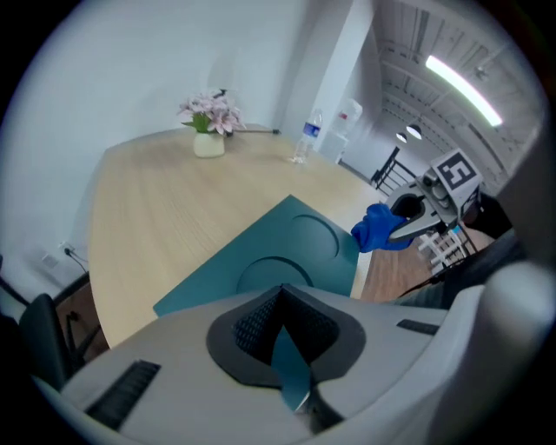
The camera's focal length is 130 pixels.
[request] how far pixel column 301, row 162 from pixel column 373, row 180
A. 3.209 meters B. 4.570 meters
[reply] B. 4.570 meters
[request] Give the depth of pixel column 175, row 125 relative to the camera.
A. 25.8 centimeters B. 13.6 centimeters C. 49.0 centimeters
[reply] C. 49.0 centimeters
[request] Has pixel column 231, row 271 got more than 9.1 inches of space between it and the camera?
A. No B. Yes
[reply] A. No
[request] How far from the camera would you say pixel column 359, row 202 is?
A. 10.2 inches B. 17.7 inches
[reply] B. 17.7 inches
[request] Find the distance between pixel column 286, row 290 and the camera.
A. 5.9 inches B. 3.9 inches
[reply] B. 3.9 inches
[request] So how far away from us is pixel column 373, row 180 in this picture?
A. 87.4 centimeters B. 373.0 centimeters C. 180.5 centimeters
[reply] B. 373.0 centimeters
